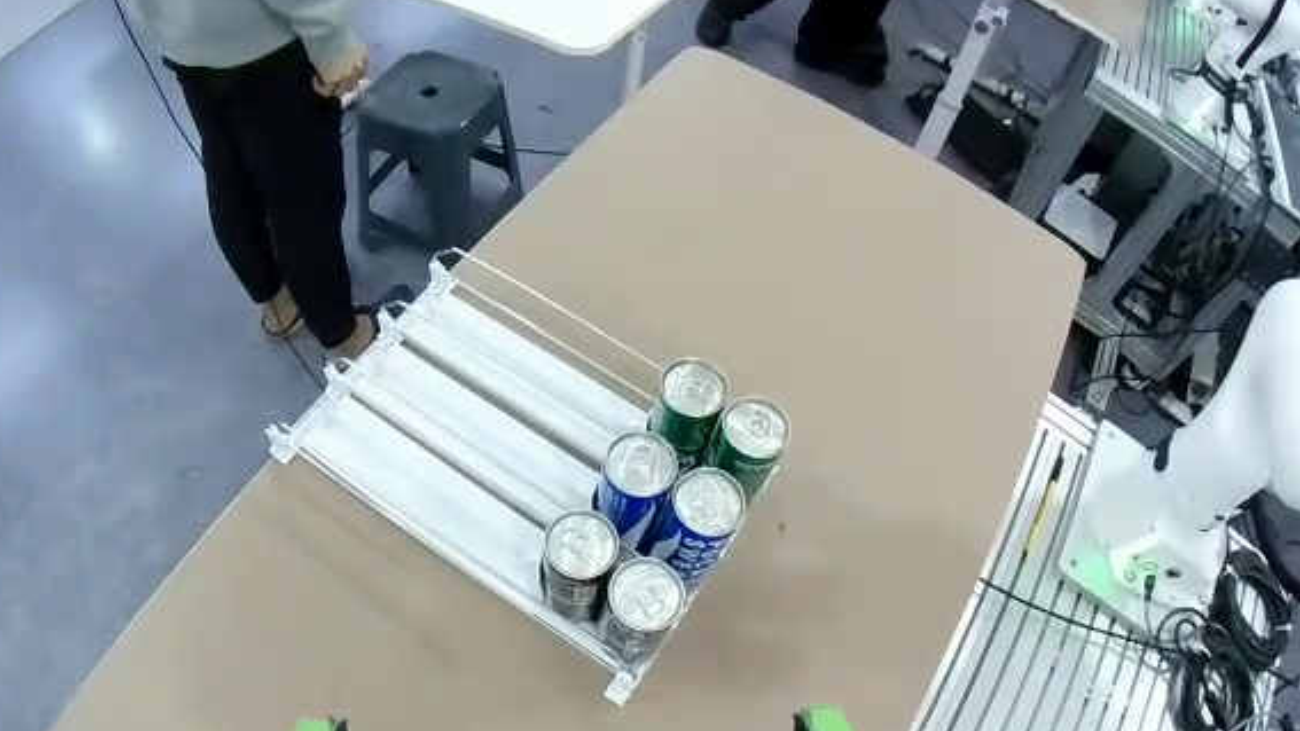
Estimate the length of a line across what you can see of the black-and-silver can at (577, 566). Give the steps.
Physical span ≈ 4.8 cm
Edge pixels: (542, 566), (613, 566)
Span in pixels = 613 - 542 = 71 px
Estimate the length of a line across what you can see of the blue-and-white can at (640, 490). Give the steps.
Physical span ≈ 4.9 cm
Edge pixels: (601, 474), (666, 501)
Span in pixels = sqrt((666 - 601)^2 + (501 - 474)^2) = 70 px
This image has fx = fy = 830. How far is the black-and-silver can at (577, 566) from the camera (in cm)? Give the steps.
Distance = focal length * physical span / span in pixels = 830 * 4.8 / 71 = 56.1 cm
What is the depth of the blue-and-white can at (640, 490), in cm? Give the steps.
Distance = focal length * physical span / span in pixels = 830 * 4.9 / 70 = 58.1 cm
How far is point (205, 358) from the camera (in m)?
1.79
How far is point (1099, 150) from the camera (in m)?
1.92
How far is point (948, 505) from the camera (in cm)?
73.2
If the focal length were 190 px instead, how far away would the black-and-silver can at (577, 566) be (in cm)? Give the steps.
Distance = focal length * physical span / span in pixels = 190 * 4.8 / 71 = 12.8 cm
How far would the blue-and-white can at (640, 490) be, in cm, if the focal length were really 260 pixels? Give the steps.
Distance = focal length * physical span / span in pixels = 260 * 4.9 / 70 = 18.2 cm
